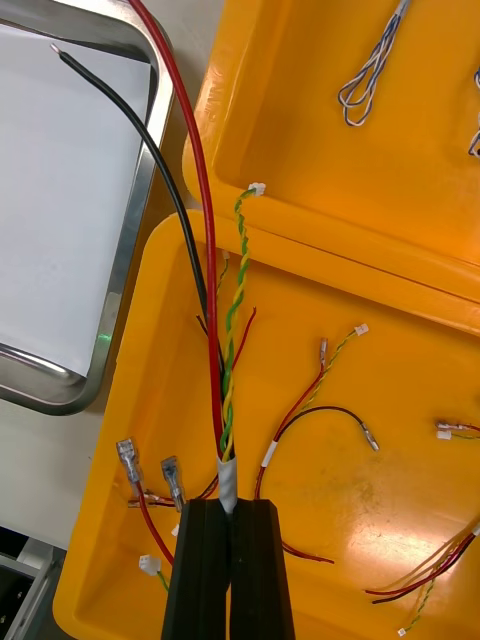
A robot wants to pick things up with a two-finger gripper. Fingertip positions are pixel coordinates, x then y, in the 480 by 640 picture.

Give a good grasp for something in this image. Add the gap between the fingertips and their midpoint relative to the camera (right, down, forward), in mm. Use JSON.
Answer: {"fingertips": [[95, 120], [130, 72]], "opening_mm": 35, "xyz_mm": [-72, -136, 239]}

